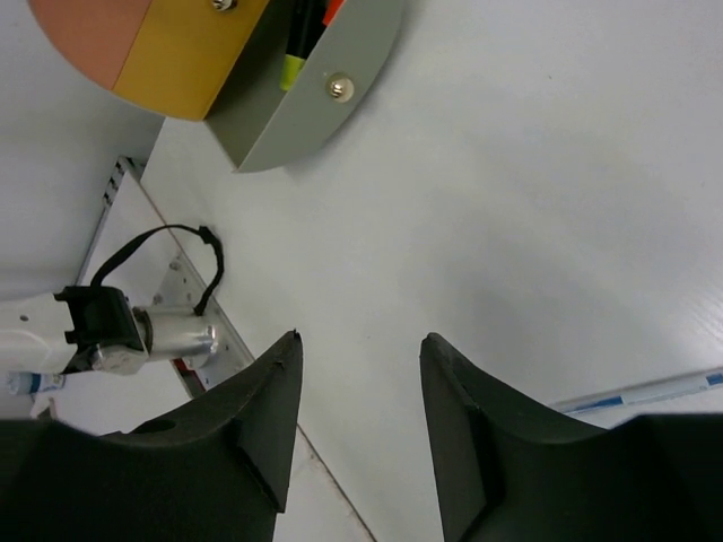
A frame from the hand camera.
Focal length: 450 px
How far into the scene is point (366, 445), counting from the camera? Around 41.5 cm.
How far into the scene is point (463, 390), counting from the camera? Around 9.3 cm.
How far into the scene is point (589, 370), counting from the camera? Around 30.3 cm.
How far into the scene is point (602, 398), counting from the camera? Around 29.7 cm.
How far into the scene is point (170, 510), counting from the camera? Around 5.4 cm.
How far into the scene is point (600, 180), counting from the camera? Around 30.0 cm.
